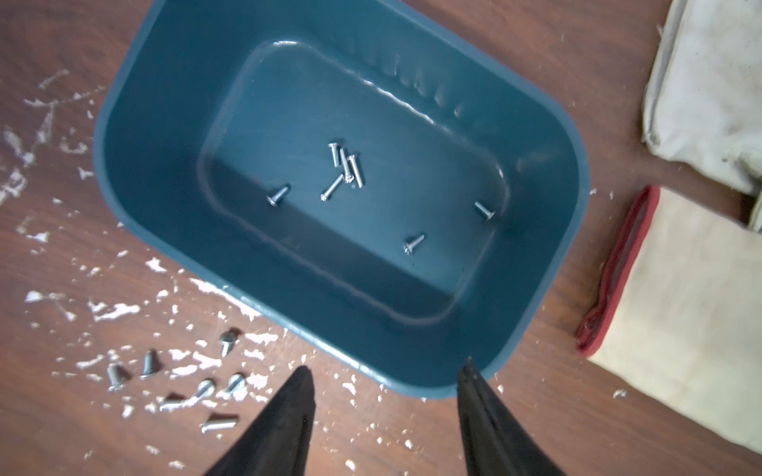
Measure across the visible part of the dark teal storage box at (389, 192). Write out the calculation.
Real size ≈ 24.2 cm
Opposite edges: (134, 43), (549, 285)
Size in the image = √((549 − 134)² + (285 − 43)²) = 480 px
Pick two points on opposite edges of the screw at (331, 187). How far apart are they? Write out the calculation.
Real size ≈ 2.4 cm
Opposite edges: (321, 200), (343, 175)
Size in the image = √((343 − 321)² + (200 − 175)²) = 33 px
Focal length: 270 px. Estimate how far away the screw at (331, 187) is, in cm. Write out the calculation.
Depth = focal length × real size ÷ size in the image = 270 × 2.4 ÷ 33 = 19.6 cm
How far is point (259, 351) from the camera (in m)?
0.207
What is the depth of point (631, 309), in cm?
18.5
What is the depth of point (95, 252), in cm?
20.6
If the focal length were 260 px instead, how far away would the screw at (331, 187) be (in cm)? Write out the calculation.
Depth = focal length × real size ÷ size in the image = 260 × 2.4 ÷ 33 = 18.9 cm
